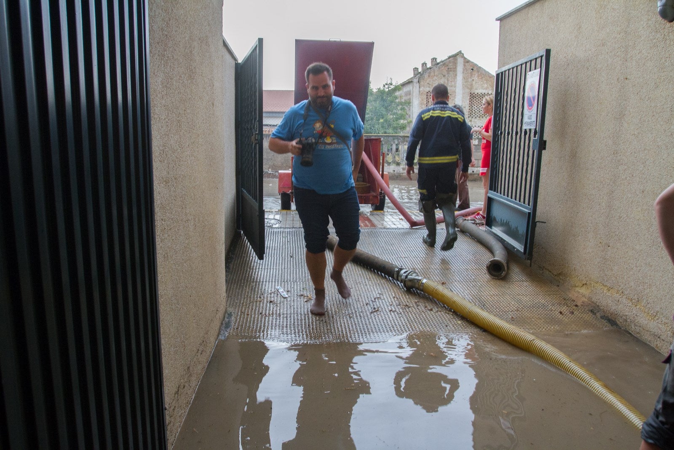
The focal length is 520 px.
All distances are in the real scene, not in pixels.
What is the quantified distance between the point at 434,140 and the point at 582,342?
283 cm

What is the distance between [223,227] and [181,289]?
1.59 m

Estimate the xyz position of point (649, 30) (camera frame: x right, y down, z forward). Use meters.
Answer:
(2.19, -1.36, 3.61)

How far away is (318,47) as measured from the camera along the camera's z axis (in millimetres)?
7855

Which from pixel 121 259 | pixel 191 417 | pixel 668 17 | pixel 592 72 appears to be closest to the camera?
pixel 121 259

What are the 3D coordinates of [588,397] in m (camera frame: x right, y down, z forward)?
(1.41, 0.97, 2.89)

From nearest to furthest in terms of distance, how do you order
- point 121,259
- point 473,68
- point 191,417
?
point 121,259 → point 191,417 → point 473,68

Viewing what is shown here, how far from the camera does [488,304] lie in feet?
14.4

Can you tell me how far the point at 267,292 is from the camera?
4594 millimetres

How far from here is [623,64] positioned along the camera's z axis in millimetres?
3908

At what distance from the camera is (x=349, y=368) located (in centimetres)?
321

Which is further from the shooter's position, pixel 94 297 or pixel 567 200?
pixel 567 200

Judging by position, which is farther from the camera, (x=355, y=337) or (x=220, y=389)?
(x=355, y=337)

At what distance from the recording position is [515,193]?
552cm

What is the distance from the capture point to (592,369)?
324 centimetres

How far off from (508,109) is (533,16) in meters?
0.98

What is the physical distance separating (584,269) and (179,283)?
137 inches

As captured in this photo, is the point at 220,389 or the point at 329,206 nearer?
the point at 220,389

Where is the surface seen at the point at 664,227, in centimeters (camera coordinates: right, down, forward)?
(99, 1, 155)

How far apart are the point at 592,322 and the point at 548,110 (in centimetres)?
217

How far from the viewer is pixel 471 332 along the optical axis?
3.79 meters

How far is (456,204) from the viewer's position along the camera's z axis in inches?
374

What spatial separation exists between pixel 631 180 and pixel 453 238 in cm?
227
